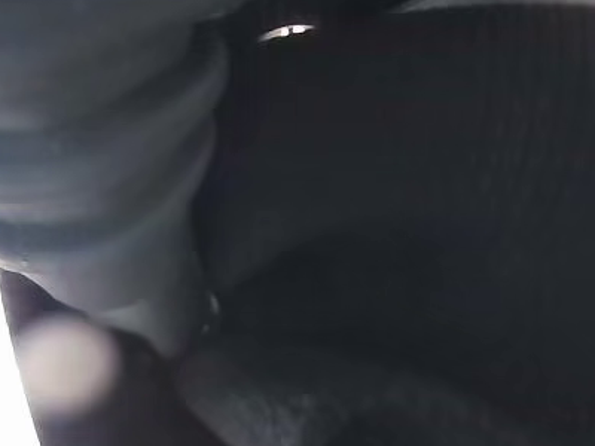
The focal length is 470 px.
Is the separation between the point at x=499, y=194 and the camera under 10 cm? (yes/no)
=> yes
Tell me how far into the scene the point at x=516, y=150 sits, measured from the camera. Tell me briefly.
=> The point at x=516, y=150 sits 5.7 cm from the camera.
What is the depth value of the point at x=69, y=367? Tell me briefly.
=> The distance from the camera to the point at x=69, y=367 is 6.8 cm.
In this picture, how far from the camera is the point at x=94, y=290? Tell me briefly.
=> Measured from the camera, the point at x=94, y=290 is 6.4 cm away.
